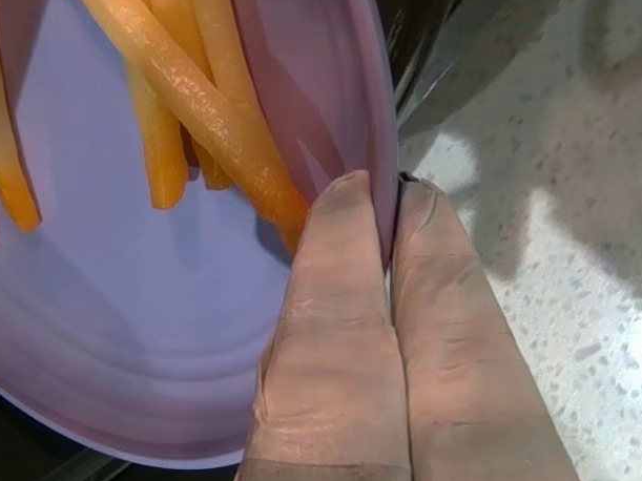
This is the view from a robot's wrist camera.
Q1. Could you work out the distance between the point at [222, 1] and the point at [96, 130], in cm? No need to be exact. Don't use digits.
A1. Six centimetres.

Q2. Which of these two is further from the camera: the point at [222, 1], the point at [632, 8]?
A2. The point at [632, 8].

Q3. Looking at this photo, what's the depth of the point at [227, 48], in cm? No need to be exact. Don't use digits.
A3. Fourteen centimetres.

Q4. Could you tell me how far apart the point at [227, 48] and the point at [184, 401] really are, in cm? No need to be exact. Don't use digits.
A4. Ten centimetres.

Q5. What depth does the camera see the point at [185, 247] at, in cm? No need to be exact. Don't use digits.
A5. Eighteen centimetres.

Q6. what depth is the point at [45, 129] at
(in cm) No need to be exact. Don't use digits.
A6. Nineteen centimetres.

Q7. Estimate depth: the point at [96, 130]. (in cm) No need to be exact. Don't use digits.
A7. Eighteen centimetres.

